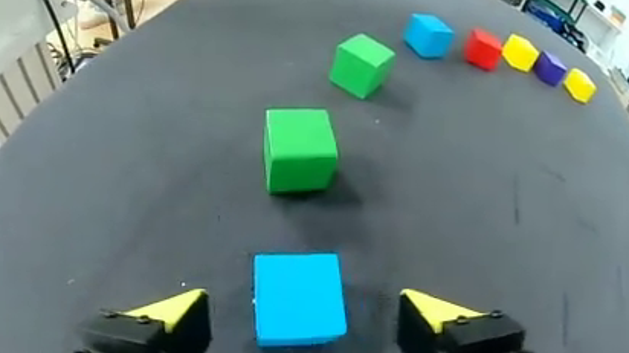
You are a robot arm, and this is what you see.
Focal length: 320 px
What's the blue cube's width? Roughly is fine. Answer: 0.03 m
